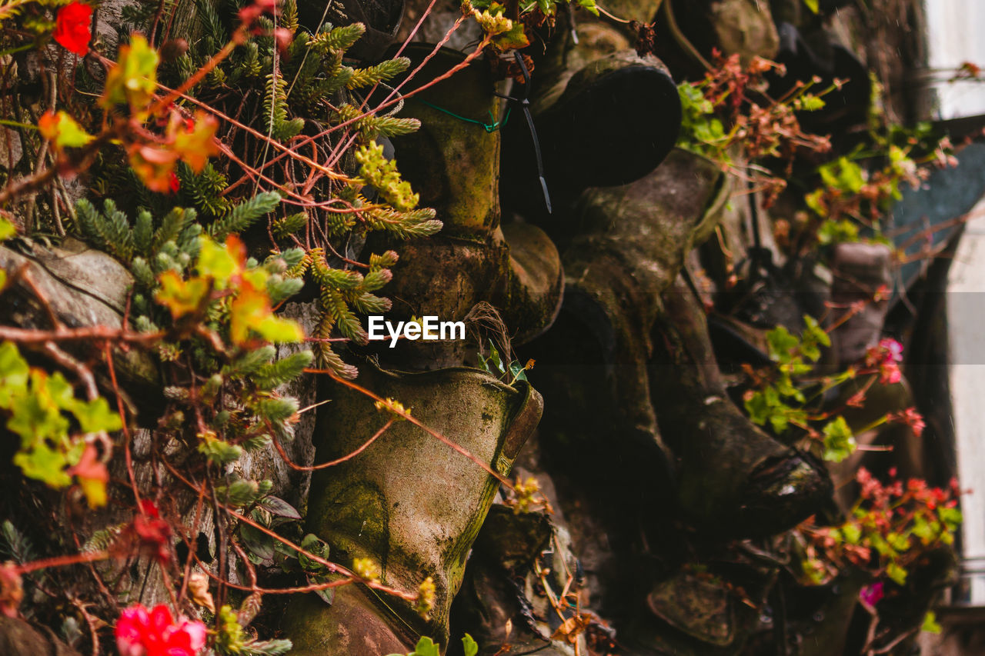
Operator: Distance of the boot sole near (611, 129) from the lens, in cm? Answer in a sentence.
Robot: The boot sole near (611, 129) has a depth from the camera of 60.1 centimeters.
